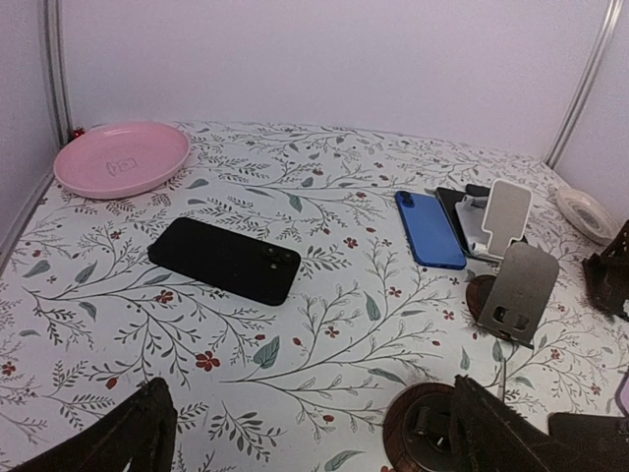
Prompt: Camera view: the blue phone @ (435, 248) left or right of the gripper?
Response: right

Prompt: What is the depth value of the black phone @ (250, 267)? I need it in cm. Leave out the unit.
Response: 31.8

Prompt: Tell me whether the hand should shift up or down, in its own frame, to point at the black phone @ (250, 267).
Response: down

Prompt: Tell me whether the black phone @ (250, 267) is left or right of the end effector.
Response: left

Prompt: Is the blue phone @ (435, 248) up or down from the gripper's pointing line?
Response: down

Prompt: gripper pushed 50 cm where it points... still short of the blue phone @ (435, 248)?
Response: nope

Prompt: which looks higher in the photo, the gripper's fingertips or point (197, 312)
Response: point (197, 312)

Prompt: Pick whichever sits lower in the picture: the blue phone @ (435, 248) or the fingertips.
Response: the fingertips

